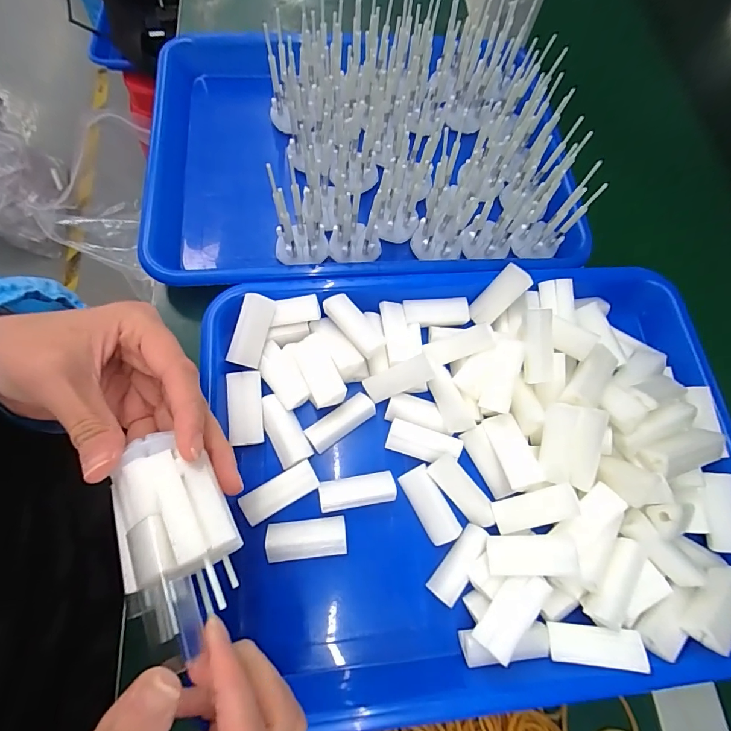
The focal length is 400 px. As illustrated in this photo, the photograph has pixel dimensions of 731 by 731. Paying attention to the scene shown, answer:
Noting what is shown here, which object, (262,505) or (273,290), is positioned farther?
(273,290)

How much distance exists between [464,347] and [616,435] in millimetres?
105

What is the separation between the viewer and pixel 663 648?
0.694 feet

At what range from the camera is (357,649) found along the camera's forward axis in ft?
0.740

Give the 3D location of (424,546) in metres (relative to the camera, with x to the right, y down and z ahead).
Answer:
(0.035, 0.109, 0.242)

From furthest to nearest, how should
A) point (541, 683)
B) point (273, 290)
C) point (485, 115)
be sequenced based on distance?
1. point (485, 115)
2. point (273, 290)
3. point (541, 683)

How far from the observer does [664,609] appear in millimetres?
220

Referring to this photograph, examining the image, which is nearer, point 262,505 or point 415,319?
point 262,505

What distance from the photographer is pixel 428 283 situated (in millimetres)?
278

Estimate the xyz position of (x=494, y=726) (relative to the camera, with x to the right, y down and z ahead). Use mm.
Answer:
(66, 185, 206)

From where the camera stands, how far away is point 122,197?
74.9 centimetres

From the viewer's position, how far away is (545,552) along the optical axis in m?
0.212

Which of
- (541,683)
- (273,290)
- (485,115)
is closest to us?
(541,683)

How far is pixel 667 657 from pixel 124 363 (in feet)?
1.048

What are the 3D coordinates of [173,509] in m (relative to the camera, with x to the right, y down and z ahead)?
(-0.076, 0.057, 0.159)

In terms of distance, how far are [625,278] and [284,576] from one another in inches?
12.02

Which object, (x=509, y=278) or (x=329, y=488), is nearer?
(x=329, y=488)

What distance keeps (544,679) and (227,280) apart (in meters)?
0.295

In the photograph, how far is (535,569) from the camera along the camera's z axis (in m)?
0.212

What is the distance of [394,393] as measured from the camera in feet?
0.843

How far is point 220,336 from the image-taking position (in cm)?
25.9

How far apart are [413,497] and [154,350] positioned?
16.6 cm

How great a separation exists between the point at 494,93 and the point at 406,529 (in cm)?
38.2
